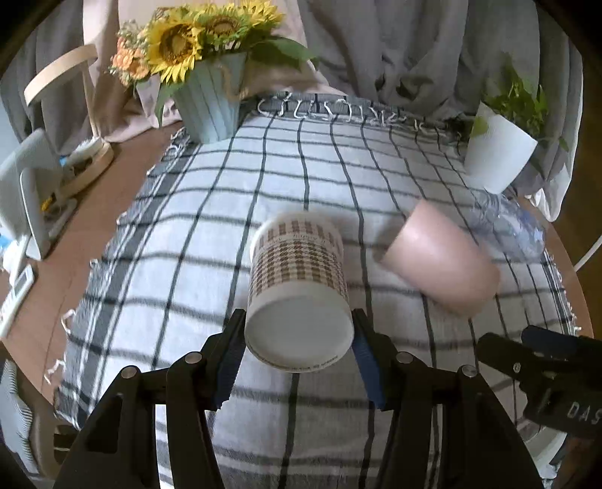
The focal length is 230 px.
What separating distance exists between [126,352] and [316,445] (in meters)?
0.175

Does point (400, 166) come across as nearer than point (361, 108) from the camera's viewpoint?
Yes

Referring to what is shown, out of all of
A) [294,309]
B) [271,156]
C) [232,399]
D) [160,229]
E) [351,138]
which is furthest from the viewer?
[351,138]

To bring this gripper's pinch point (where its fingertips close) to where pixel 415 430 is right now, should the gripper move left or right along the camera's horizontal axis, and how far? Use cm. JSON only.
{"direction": "right", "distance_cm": 3.0}

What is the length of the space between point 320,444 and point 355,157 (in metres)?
0.365

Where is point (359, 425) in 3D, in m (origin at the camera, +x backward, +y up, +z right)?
(-0.131, -0.125, 0.045)

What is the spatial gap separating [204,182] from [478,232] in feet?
1.269

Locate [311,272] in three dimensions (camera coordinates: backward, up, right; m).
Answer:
(-0.097, -0.007, 0.006)

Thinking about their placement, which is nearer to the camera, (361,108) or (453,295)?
(453,295)

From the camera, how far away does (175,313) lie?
0.584 feet

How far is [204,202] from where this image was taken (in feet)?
0.842

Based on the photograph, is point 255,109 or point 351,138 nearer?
point 351,138

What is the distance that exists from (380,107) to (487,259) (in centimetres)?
41.4

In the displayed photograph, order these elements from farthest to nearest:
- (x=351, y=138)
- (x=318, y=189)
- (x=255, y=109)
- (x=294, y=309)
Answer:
(x=255, y=109)
(x=351, y=138)
(x=318, y=189)
(x=294, y=309)

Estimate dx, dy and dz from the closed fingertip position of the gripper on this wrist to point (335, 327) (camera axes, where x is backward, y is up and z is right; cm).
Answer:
(4.0, 0.5, 1.5)

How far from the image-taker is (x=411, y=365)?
66 mm

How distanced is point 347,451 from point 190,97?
46.2cm

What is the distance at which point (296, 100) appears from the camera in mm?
406

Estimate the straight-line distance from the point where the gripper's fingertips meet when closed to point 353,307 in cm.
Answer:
7.6

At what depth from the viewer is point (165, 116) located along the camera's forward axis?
432mm

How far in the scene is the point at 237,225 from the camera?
237mm

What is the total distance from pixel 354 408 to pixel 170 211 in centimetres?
27.8

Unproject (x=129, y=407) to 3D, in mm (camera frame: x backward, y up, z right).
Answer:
(-43, -45, -50)

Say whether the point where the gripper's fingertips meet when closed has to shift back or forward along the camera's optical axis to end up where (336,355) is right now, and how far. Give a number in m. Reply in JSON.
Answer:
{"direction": "back", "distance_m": 0.034}

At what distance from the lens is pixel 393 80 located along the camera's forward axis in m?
0.351

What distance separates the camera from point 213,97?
28.4cm

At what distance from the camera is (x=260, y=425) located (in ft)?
0.430
